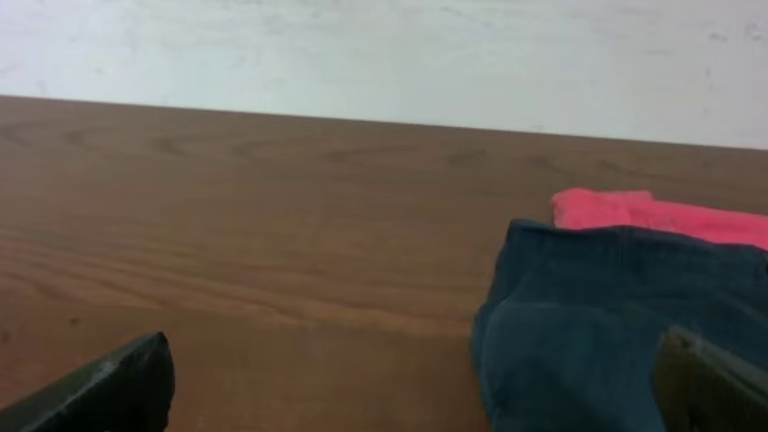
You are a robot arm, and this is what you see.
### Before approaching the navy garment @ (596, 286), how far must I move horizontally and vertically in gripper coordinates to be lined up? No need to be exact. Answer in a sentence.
Go 0.13 m right and 0.12 m down.

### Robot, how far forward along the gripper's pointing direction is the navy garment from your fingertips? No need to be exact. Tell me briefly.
Approx. 0.20 m.

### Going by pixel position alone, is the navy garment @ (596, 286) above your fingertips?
Yes.

